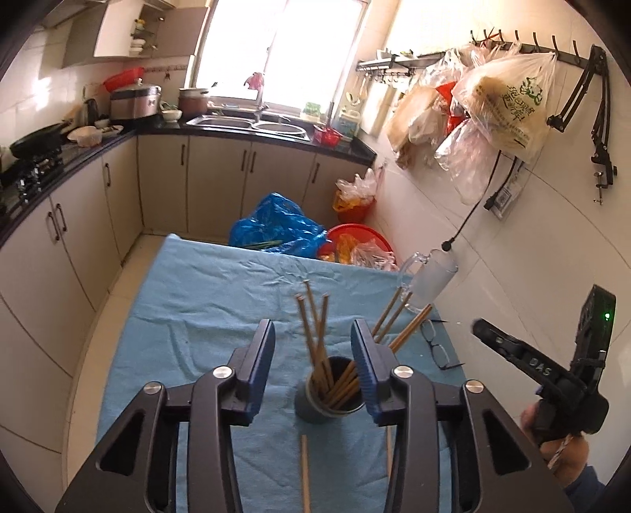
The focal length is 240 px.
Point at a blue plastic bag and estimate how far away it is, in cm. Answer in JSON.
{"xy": [276, 227], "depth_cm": 88.2}
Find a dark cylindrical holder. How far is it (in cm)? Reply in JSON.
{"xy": [327, 412], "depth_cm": 25.5}
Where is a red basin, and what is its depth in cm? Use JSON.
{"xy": [357, 241], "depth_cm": 101.4}
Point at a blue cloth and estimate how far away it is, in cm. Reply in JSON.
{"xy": [221, 300], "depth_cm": 42.9}
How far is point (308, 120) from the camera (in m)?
1.580
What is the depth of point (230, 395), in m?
0.069
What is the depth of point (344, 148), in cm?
136.5
